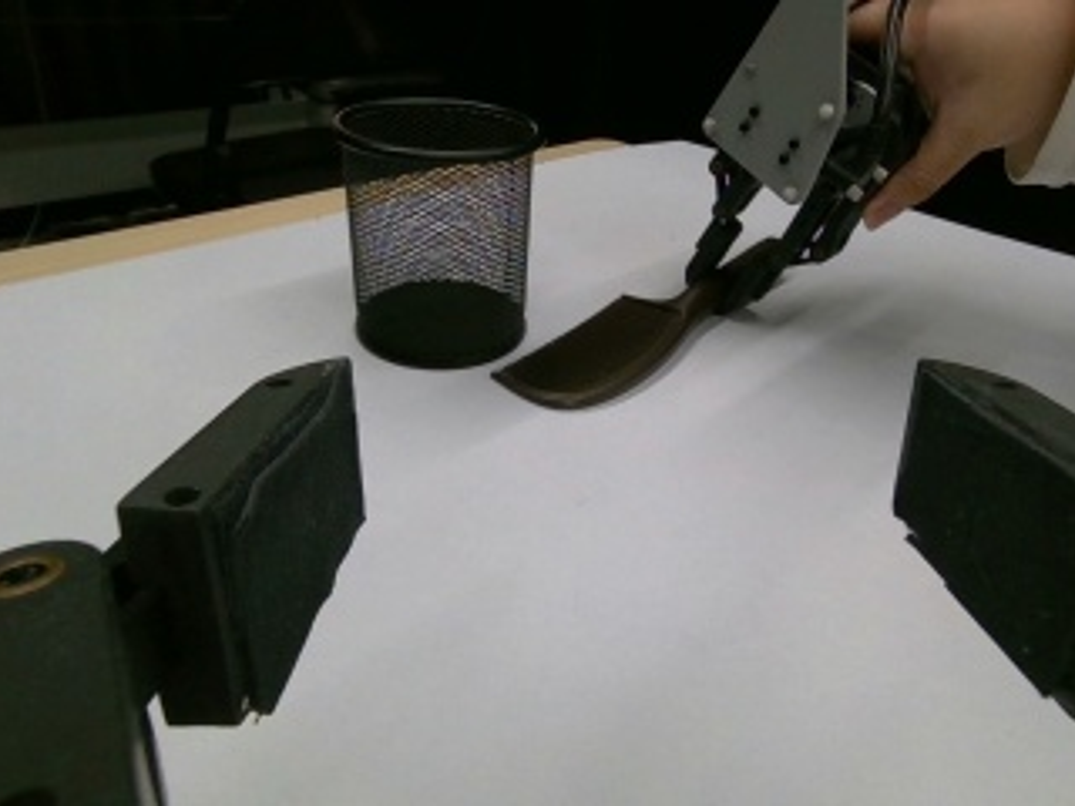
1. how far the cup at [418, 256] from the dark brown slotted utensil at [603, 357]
Around 3.8 in.
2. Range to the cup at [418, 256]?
Around 11.9 in.
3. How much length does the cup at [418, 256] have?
Around 5.0 in.
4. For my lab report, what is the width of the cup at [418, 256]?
Around 3.0 in.
